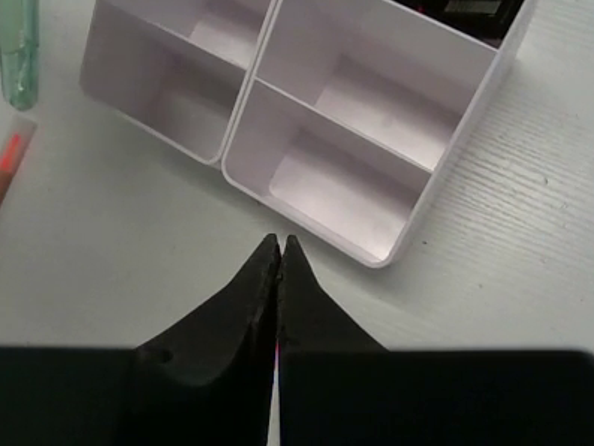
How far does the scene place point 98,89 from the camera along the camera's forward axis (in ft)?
1.046

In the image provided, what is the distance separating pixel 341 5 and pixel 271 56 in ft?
0.130

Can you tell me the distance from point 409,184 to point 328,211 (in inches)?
1.97

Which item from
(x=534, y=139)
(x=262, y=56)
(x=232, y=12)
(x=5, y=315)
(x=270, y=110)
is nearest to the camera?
(x=262, y=56)

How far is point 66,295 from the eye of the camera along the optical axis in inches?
15.02

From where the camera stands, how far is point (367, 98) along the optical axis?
13.43 inches

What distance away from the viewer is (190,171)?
369 mm

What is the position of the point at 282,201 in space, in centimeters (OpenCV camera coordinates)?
(-0.9, -1.3, 34.9)

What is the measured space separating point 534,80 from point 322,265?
160 millimetres

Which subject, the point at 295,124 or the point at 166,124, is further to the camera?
the point at 166,124

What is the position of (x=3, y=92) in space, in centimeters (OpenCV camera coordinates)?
(-20.3, -9.1, 40.1)

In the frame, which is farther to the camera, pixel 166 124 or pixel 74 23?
pixel 74 23

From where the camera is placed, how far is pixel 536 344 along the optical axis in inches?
12.28

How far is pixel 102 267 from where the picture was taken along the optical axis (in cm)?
37.7

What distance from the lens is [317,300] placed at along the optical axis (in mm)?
103

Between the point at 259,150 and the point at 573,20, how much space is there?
19.2 centimetres

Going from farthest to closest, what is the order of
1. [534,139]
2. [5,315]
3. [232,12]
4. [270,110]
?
[5,315]
[232,12]
[534,139]
[270,110]

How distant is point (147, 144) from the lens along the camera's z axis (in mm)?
378

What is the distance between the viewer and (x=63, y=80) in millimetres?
397

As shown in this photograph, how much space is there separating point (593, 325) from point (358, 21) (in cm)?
19.8

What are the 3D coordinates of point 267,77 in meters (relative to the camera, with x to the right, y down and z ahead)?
(-0.014, -0.070, 0.276)

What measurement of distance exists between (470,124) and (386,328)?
0.415ft
